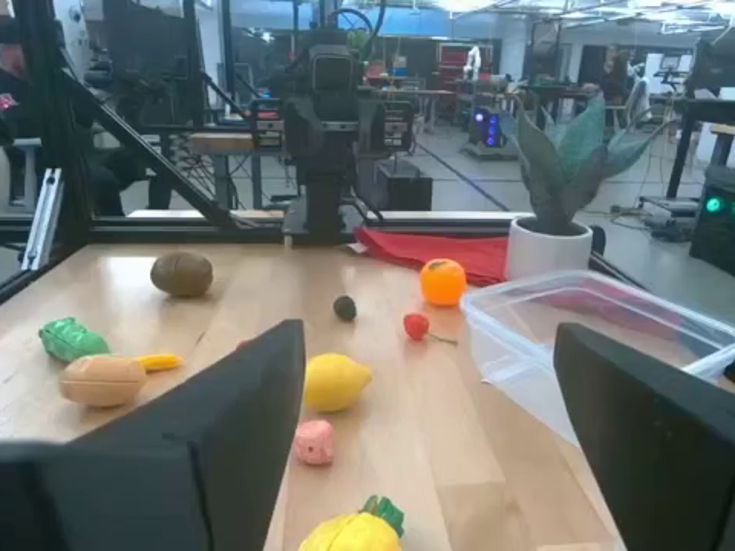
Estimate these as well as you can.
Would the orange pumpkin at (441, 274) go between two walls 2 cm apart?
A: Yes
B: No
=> B: No
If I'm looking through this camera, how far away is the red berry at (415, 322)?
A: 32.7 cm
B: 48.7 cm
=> B: 48.7 cm
